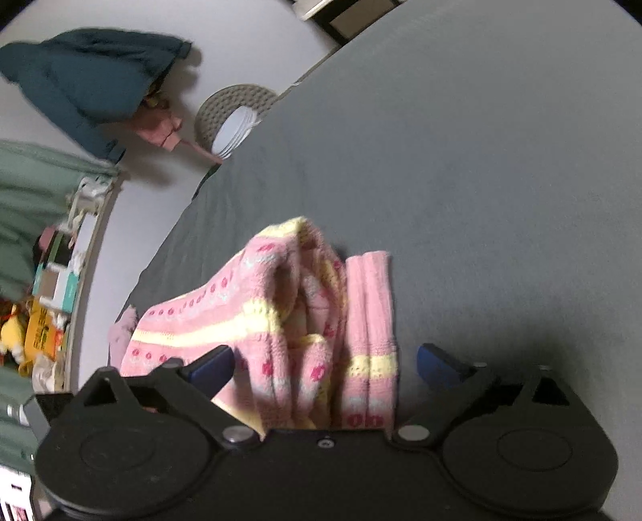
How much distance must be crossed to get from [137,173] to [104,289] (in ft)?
2.08

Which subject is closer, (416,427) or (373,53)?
(416,427)

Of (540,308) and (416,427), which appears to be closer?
(416,427)

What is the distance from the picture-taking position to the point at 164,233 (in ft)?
3.76

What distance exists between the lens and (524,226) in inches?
4.07

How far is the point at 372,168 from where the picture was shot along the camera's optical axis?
0.558 ft

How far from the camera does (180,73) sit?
1.06 metres

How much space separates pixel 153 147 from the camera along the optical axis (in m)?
1.27

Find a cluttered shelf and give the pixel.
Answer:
(40,313)

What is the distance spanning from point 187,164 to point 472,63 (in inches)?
64.21

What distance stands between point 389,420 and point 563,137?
152mm

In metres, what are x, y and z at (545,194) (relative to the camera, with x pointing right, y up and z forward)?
(0.094, 0.035, 0.099)

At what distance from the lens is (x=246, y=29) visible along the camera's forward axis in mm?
971

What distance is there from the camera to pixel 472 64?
138 millimetres

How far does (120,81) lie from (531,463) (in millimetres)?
1306

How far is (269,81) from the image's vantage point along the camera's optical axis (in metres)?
1.24

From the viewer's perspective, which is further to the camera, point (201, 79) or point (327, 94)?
point (201, 79)

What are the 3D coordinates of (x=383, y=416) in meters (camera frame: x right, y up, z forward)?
(0.024, -0.057, 0.110)

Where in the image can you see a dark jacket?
(88,80)
